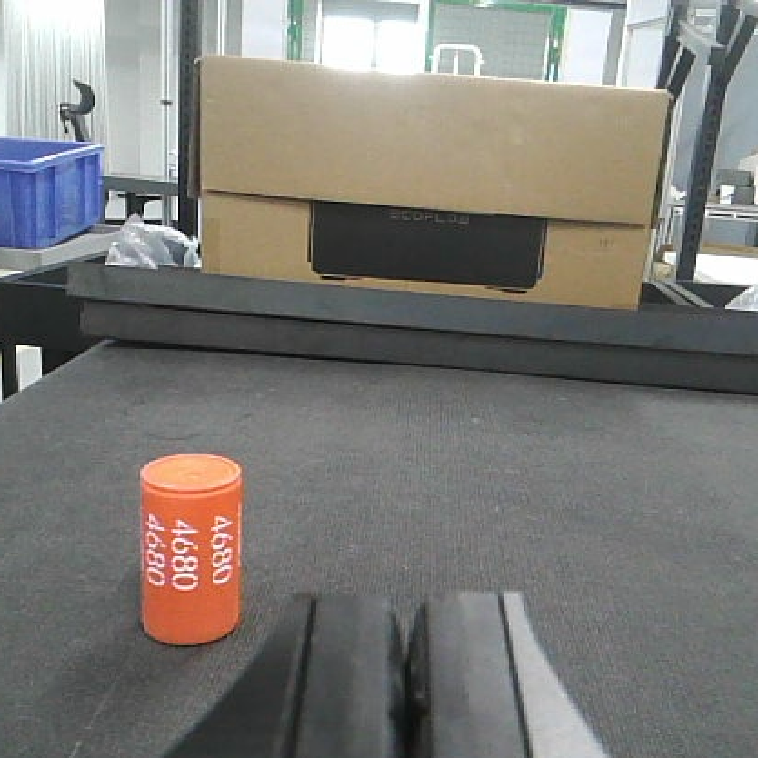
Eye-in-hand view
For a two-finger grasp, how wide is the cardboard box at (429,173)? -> Maybe 21.0 cm.
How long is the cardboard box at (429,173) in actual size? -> 45.4 cm or so.
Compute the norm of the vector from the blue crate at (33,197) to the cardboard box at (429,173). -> About 87.8 cm apart.
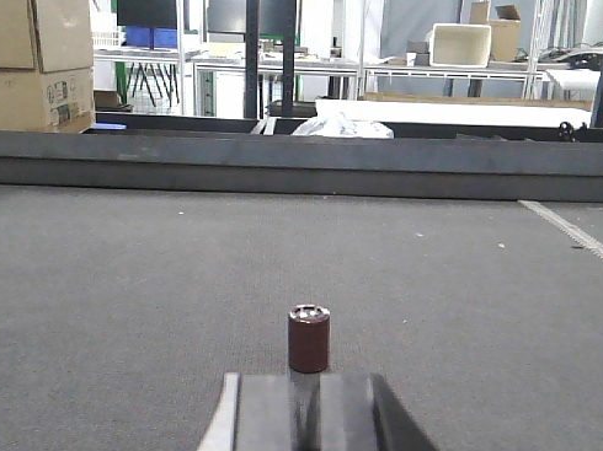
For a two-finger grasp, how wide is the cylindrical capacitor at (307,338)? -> Maybe 2.9 cm.
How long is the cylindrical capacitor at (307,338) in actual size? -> 4.9 cm or so.
